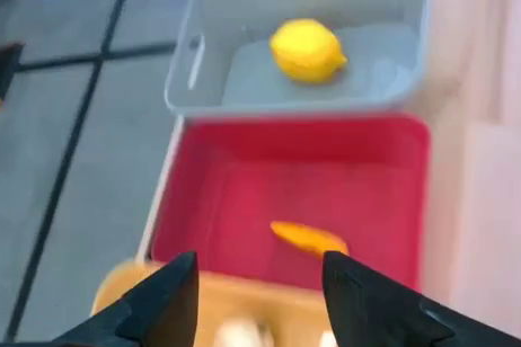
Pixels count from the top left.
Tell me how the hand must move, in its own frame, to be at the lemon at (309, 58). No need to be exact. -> 6 centimeters to the right, 7 centimeters up and 23 centimeters forward.
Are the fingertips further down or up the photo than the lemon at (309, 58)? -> Down.
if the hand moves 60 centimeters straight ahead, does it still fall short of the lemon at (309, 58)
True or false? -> False.
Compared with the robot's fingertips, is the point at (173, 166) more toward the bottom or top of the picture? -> Top.
